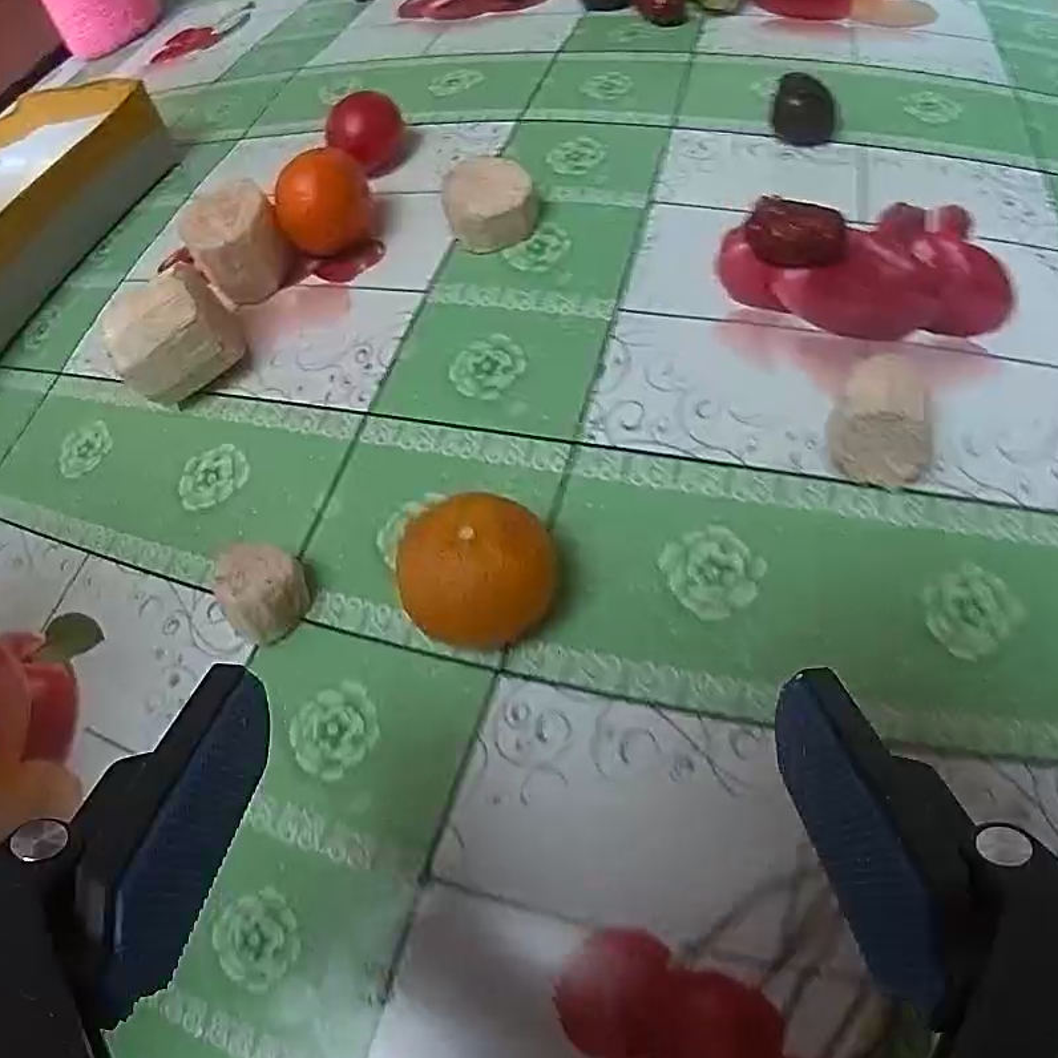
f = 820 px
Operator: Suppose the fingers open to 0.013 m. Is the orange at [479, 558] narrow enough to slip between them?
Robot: No.
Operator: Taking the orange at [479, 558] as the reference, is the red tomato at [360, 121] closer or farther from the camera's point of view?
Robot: Farther.
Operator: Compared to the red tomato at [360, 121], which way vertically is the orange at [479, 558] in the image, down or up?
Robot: Down.
